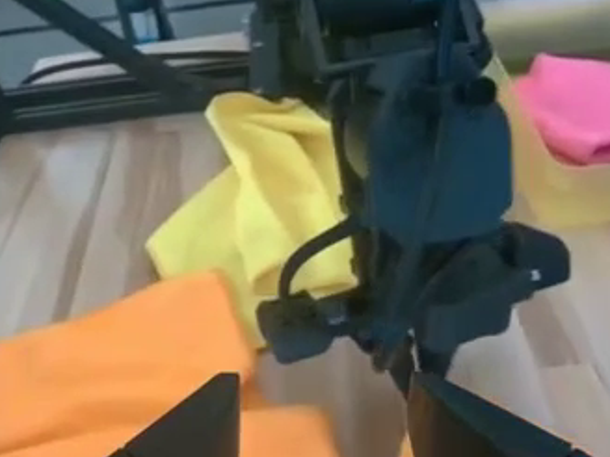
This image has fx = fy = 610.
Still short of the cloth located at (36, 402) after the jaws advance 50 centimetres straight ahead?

No.

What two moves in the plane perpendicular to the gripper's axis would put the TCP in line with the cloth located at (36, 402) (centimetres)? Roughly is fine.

Left: 18 centimetres, then down: 17 centimetres.

